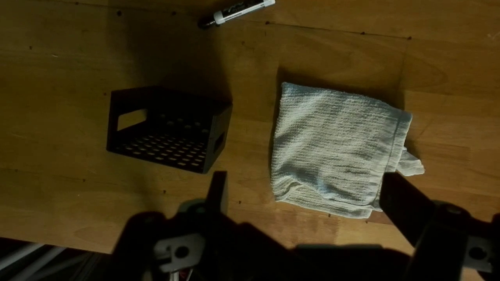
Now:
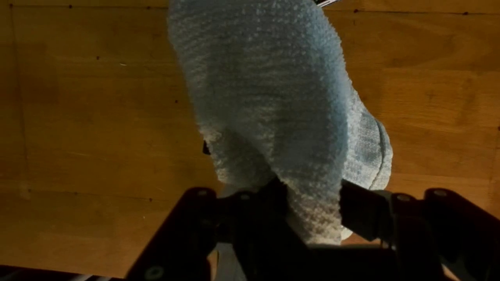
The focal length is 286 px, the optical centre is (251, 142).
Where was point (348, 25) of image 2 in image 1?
[260, 36]
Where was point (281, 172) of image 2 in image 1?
moved
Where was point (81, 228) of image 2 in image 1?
[23, 202]
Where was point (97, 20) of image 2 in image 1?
[27, 11]
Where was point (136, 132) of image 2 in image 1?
[69, 119]
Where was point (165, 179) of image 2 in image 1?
[97, 163]
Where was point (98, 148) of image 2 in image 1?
[35, 131]
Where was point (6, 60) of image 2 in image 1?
out of view
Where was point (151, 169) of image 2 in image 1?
[84, 154]
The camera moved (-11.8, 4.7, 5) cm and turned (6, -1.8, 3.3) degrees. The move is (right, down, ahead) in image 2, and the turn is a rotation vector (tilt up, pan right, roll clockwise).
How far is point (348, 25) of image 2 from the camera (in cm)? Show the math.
In image 1: (260, 36)
Lens distortion: small
Without the rotation = (260, 36) rotated by (-6, 1.8, -3.3) degrees = (263, 68)
Disparity in x = 263 − 348 = -85 px
Pixels from centre = 263 − 251 = 12 px
Depth = (focal length × move right − pixels from centre × move ahead) ÷ disparity = (286 × (-11.8) − 12 × 5) ÷ (-85) = (-3374.8 − 60) ÷ (-85) = -3434.8 ÷ (-85) = 40.4 cm
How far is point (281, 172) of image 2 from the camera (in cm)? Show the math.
In image 1: it moved, so can't triangulate
Depth ≈ 13.3 cm
